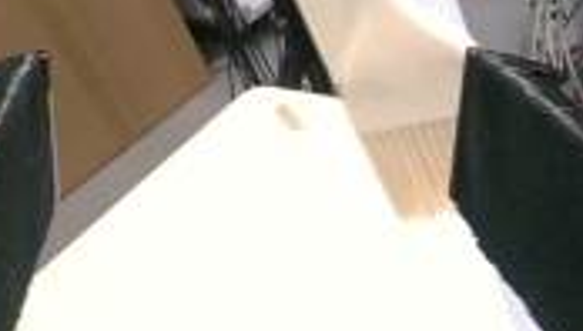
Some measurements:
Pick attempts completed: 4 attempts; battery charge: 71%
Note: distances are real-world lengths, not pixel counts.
Tell me how far it is between the point at [61, 232] and the point at [88, 108]. Reply in plain English. approx 1.2 feet
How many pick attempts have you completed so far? I have completed 4 pick attempts so far.
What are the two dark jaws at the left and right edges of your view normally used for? Gripping and holding objects
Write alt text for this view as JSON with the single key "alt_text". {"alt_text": "A bright white surface seen between two dark gripper jaws, with a brown panel on the left and cables in the background."}
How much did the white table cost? Can't tell from the photo
I'd like to know the distance between the point at [273, 242] and the point at [78, 208]. Reply in plain English. Straight line: 5.2 feet.
Find the real distance, not the image one, between the point @ [376, 58] and the point at [159, 202]. Reply in plain English. The distance is about 1.6 feet.
